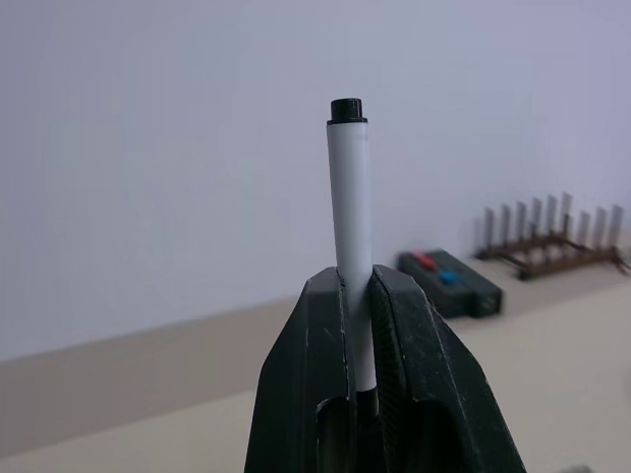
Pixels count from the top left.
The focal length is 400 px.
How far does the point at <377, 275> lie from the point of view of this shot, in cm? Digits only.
9.5
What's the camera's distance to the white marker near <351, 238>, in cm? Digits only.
9.3
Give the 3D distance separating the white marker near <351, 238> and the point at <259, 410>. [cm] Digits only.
4.4
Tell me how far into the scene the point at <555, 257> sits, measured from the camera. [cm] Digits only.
66.6
